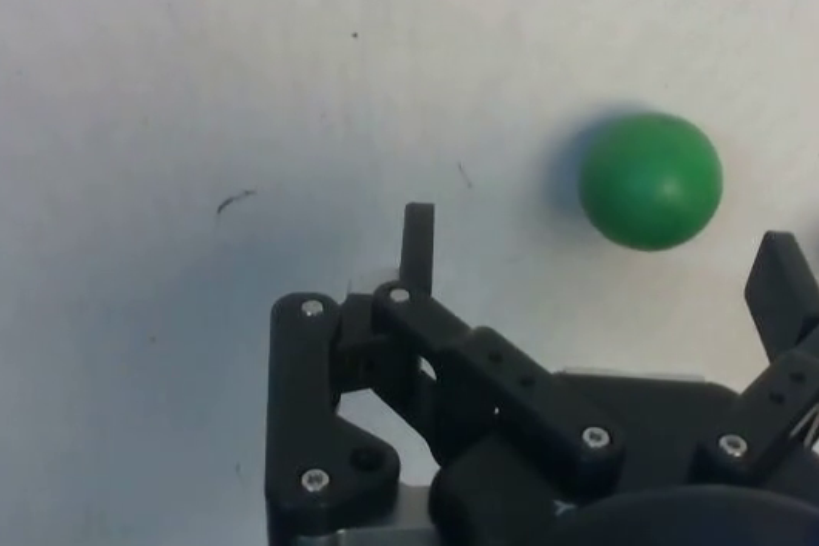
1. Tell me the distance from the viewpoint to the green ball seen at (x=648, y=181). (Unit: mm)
From the viewpoint of this photo, the green ball seen at (x=648, y=181) is 280 millimetres away.
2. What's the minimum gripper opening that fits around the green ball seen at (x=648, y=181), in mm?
Width-wise, the green ball seen at (x=648, y=181) comes in at 43 millimetres.
